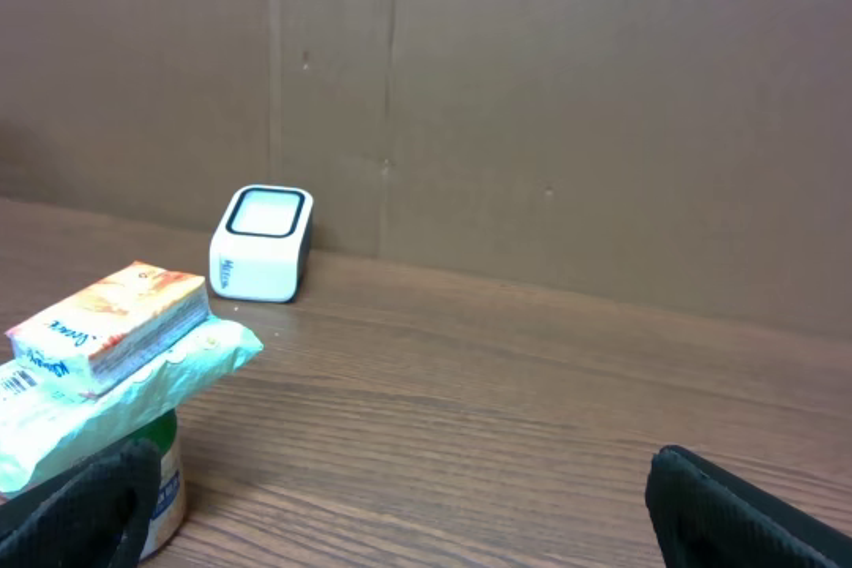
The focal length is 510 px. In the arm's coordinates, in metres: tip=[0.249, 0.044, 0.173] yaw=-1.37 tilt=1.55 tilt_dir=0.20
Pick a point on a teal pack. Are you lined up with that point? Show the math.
Teal pack: at (22, 428)
Spot straight below the gripper: below the picture
Error right in the picture: about -0.149 m
Error up in the picture: about 0.087 m
Picture right, in the arm's axes = (cos(yaw), sin(yaw)) = (cos(-1.37), sin(-1.37)) = (0.199, -0.980)
Picture up, in the arm's axes = (-sin(yaw), cos(yaw)) = (0.980, 0.199)
Move = error right * picture right + error up * picture up = -0.149 * (0.199, -0.980) + 0.087 * (0.980, 0.199) = (0.056, 0.163) m
Goal = tip + move = (0.249, 0.044) + (0.056, 0.163) = (0.305, 0.207) m
Length of the move = sqrt(0.056^2 + 0.163^2) = 0.172 m
Lined up (within 0.02 m)? 0.172 >= 0.02, so no
